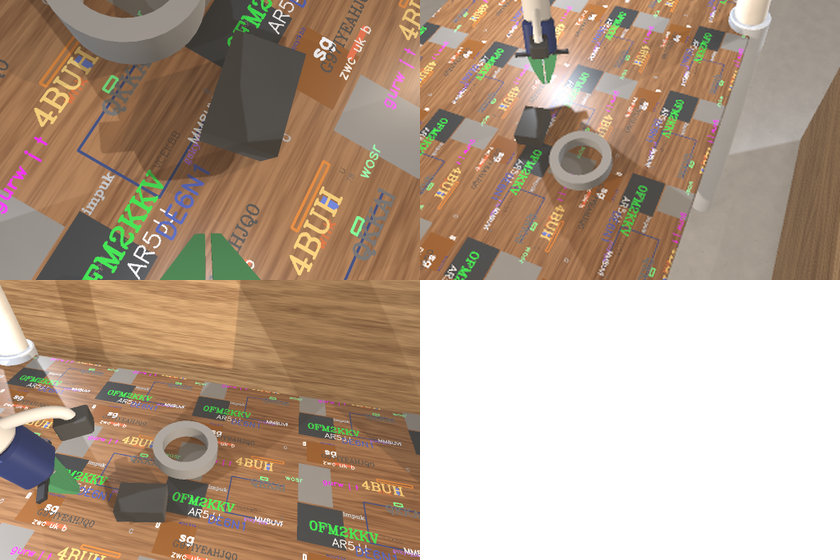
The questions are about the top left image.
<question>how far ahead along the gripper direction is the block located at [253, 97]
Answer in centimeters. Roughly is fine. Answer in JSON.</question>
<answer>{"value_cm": 4}</answer>
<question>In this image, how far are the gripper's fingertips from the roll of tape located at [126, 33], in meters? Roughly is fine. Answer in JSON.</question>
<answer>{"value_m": 0.13}</answer>
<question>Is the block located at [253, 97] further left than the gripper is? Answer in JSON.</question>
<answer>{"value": false}</answer>
